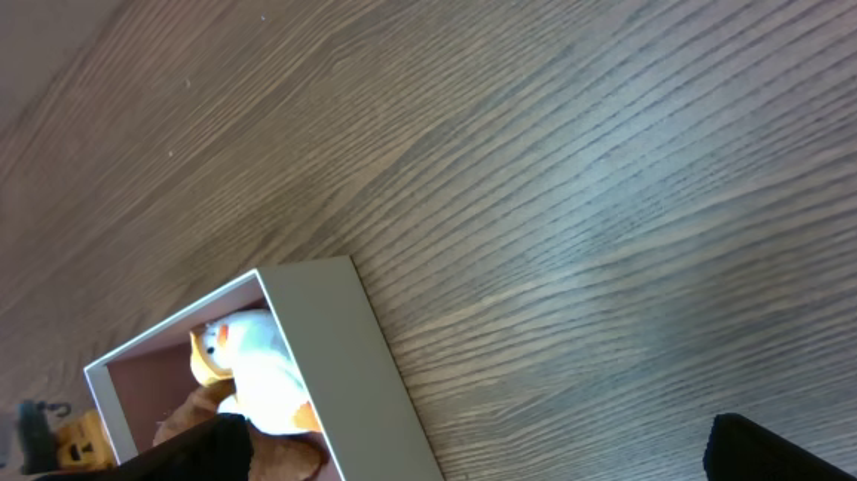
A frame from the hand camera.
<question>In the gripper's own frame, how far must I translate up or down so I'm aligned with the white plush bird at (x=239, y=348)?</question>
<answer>down by 12.1 cm</answer>
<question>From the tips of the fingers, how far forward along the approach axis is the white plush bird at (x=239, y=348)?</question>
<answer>20.9 cm</answer>
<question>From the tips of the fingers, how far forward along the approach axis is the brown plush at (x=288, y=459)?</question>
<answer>19.6 cm</answer>
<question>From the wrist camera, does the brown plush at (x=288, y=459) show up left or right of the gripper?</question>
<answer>left</answer>
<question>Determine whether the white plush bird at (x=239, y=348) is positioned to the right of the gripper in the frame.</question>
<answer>no</answer>
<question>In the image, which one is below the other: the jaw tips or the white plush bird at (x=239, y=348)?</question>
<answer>the jaw tips</answer>
